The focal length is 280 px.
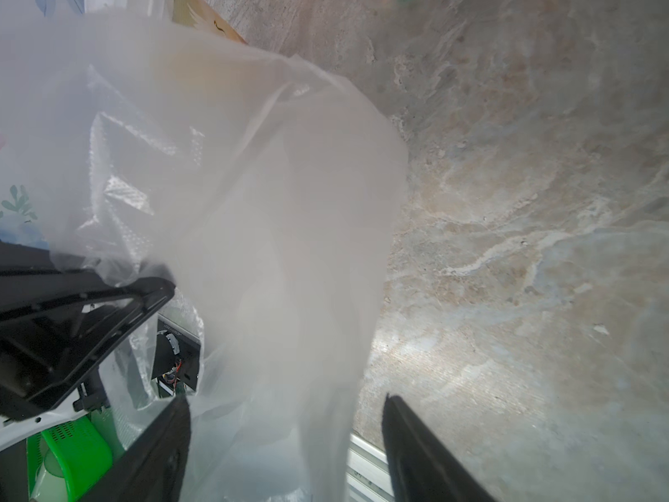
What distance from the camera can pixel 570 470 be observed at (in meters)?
0.26

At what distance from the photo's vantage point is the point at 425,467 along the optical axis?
0.07 m

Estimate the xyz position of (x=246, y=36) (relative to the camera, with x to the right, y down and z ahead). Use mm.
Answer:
(-116, -261, 352)

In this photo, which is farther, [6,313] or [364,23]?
[364,23]

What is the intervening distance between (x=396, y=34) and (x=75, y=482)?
0.86 m

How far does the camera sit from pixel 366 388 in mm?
324

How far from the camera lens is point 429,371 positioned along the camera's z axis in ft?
0.97

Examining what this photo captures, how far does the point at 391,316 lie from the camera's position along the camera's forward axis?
0.31 m

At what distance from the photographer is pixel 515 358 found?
26.9 centimetres

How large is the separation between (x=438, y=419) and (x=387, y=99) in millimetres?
301

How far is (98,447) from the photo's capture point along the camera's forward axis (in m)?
0.55

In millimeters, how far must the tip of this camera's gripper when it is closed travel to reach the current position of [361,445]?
287

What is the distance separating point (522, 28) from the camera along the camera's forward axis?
0.824ft

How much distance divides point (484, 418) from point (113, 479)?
30.6cm

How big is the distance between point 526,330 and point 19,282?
33.3cm

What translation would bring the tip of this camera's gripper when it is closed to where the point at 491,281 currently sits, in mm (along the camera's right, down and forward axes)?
(149, -26, 178)

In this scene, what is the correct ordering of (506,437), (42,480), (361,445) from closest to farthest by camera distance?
(506,437)
(361,445)
(42,480)

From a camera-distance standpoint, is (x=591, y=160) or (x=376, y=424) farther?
(x=376, y=424)

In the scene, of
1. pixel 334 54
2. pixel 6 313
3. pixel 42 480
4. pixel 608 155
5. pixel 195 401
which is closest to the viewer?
pixel 6 313

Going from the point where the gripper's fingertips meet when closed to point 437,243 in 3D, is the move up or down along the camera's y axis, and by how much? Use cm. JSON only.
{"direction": "up", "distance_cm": 5.7}

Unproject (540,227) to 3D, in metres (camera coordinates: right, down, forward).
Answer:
(0.163, -0.018, 0.257)

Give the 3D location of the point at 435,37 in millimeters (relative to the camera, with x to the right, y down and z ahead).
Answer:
(89, -181, 274)

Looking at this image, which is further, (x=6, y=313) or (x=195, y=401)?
(x=195, y=401)

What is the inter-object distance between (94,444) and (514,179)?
2.875ft

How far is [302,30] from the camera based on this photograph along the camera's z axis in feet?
1.06

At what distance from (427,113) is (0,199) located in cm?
69.2

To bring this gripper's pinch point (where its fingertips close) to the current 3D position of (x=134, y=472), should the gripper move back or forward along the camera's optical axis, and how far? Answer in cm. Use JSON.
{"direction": "back", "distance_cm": 3.6}
